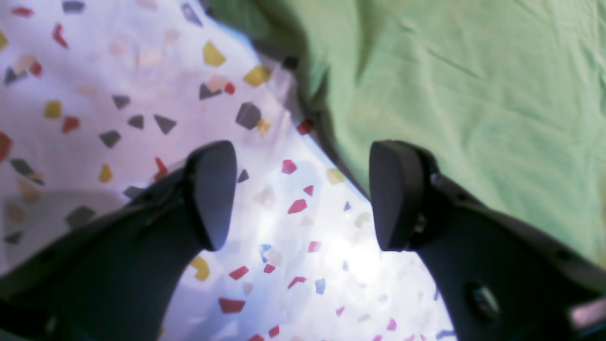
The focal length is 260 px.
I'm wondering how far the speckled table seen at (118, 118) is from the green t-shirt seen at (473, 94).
Approximately 0.226 metres
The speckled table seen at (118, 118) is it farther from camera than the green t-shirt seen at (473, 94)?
No
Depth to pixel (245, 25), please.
Approximately 0.137 metres
